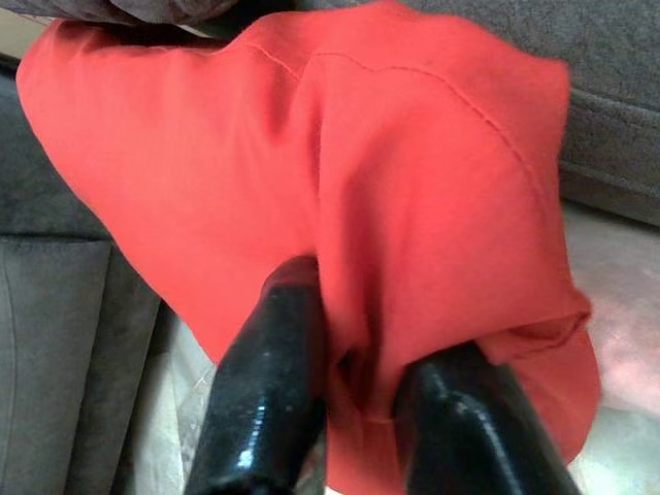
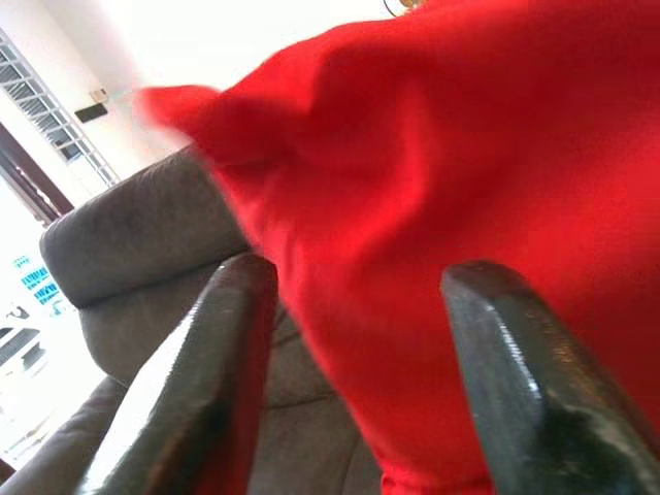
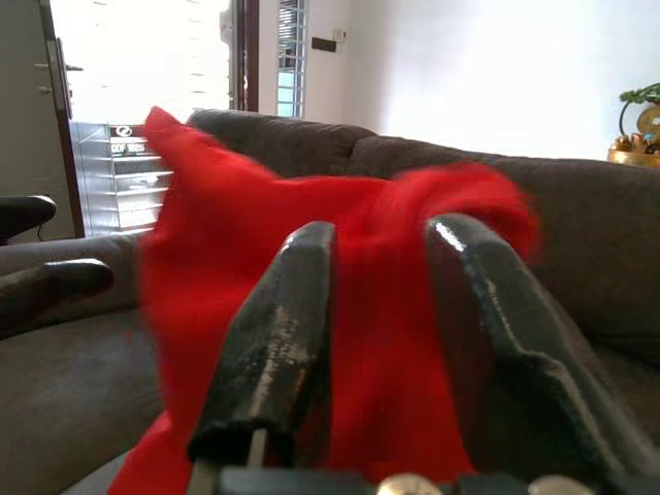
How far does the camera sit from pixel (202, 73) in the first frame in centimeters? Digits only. 12.9
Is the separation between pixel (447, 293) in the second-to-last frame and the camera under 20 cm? yes
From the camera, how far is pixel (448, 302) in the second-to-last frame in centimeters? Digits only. 9.4
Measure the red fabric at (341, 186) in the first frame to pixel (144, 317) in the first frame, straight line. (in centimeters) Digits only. 93.8
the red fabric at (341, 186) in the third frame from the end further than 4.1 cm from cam yes
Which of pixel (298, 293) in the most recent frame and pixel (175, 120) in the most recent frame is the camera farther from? pixel (175, 120) in the most recent frame
